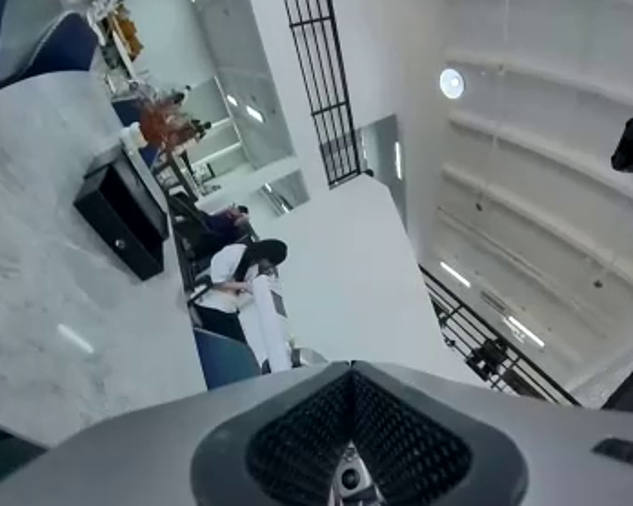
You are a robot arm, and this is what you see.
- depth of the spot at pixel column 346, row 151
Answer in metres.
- I'd estimate 5.04 m.
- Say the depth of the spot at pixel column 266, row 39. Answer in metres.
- Its depth is about 3.21 m.
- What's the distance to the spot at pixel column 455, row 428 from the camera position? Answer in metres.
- The depth is 0.06 m.
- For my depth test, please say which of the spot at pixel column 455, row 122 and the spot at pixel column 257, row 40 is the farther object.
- The spot at pixel column 455, row 122 lies farther out.
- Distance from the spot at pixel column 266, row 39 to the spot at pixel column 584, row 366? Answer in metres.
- About 8.88 m.
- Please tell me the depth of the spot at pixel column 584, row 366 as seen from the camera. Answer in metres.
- Close to 4.37 m.
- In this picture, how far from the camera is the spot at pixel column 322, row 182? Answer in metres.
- Looks like 5.12 m.
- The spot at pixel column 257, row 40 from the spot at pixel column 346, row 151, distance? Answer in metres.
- Just about 2.53 m.
